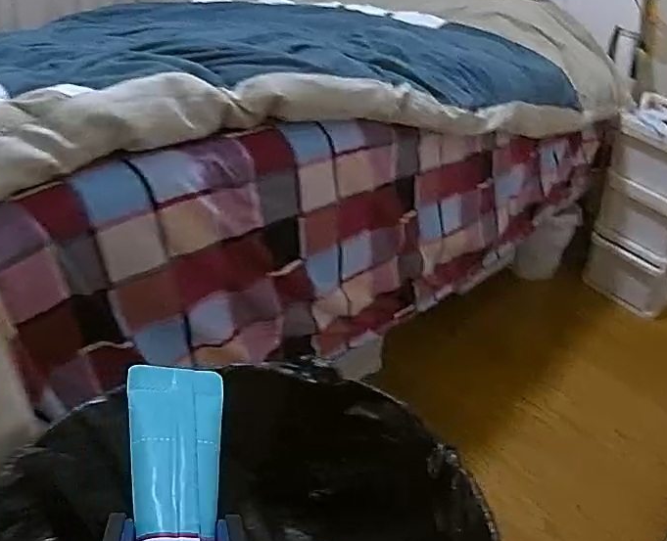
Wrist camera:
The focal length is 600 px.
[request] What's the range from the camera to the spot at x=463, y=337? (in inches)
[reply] Close to 56.1 in.
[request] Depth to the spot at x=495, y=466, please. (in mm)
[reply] About 1083 mm.
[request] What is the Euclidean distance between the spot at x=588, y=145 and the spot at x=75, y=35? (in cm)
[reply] Somewhere around 127.2 cm.
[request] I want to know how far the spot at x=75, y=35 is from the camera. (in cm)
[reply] Somewhere near 114.7 cm.
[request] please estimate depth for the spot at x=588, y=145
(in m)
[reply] 1.512 m, roughly.
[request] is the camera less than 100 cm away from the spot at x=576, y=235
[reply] No
